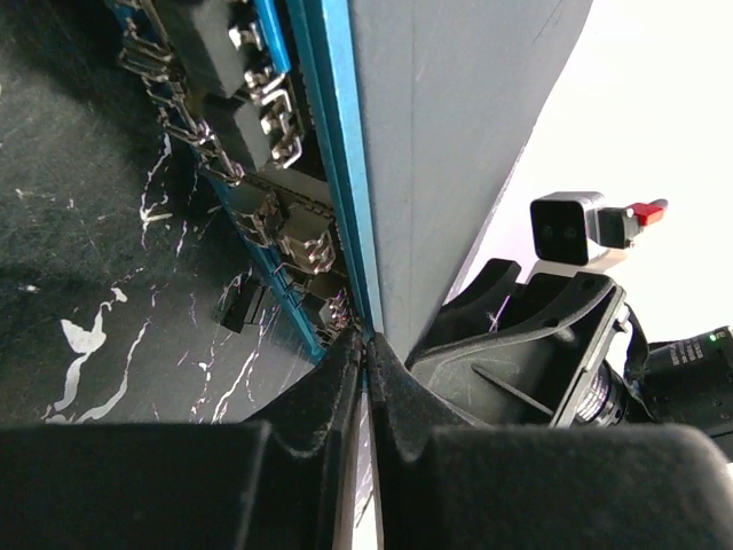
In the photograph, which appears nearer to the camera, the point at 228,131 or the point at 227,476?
the point at 227,476

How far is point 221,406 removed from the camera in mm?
173

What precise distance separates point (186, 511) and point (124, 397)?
0.104 m

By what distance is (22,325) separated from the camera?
0.086 meters

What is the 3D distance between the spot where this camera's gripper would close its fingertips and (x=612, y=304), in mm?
163

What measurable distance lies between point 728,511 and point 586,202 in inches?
11.44

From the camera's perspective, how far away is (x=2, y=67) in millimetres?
67

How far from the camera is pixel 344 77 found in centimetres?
6.4

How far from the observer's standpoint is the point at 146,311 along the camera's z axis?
115 millimetres

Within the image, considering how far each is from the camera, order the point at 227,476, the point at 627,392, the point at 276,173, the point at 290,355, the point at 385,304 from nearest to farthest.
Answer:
the point at 227,476 < the point at 276,173 < the point at 385,304 < the point at 290,355 < the point at 627,392

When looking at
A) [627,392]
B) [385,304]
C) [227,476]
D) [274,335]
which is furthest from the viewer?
[627,392]

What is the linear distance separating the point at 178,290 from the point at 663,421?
0.947 ft

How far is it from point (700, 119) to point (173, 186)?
2.257 ft

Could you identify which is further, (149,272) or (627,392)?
(627,392)

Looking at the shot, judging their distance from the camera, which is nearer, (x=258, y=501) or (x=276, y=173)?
(x=258, y=501)

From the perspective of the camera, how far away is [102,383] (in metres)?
0.111

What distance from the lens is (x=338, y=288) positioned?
0.127 meters

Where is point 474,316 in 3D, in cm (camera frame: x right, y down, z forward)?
(6.3, 2.4, 28.6)

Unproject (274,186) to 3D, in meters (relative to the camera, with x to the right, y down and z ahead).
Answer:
(-0.020, -0.019, 0.105)

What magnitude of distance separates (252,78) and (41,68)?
0.034 meters

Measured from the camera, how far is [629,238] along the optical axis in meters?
0.289

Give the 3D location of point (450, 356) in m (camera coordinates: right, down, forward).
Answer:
(0.039, 0.037, 0.226)

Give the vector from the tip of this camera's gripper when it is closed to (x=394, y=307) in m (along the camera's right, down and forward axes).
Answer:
(0.010, -0.009, 0.007)

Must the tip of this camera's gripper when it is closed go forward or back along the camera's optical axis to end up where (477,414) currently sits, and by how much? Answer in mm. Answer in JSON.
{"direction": "forward", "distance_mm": 85}

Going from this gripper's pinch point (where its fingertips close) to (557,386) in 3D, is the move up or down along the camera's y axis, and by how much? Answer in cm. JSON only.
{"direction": "down", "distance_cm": 3.7}

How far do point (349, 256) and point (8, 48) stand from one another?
0.212ft

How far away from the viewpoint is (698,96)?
57.0cm
